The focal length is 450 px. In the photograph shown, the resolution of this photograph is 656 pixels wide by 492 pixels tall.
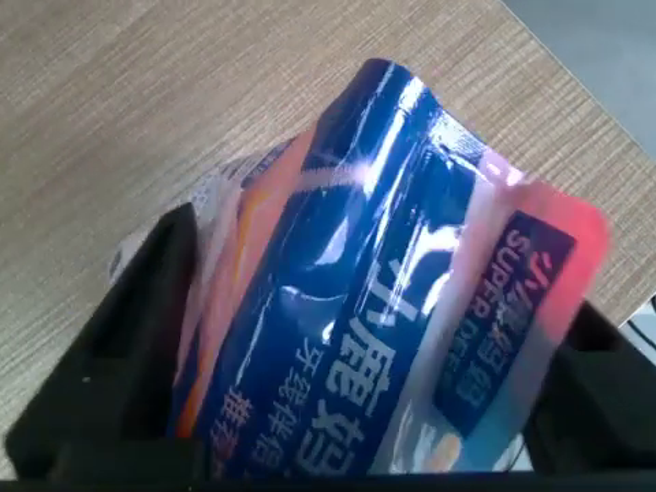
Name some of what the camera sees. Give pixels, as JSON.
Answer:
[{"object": "pouch", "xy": [372, 274]}]

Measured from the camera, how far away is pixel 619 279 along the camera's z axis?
217 millimetres

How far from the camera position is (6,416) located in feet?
0.590

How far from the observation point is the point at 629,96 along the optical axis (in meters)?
1.128

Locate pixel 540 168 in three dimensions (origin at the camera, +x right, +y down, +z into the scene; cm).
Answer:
(9.9, -3.6, 22.0)

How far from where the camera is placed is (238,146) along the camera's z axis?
0.669ft

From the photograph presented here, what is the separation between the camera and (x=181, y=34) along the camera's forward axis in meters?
0.207

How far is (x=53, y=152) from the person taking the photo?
19.3cm

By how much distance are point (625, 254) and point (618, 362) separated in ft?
0.516

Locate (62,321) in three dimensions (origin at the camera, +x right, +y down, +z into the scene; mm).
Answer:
(-116, 33, 186)

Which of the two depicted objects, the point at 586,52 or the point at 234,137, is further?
the point at 586,52

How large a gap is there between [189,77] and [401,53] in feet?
0.333

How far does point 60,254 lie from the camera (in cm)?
18.9

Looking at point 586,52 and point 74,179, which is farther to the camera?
point 586,52

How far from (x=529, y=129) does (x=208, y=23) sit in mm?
161

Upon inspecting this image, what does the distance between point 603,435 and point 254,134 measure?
0.172 meters

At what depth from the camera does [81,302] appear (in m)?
0.188

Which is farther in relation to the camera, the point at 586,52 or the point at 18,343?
the point at 586,52
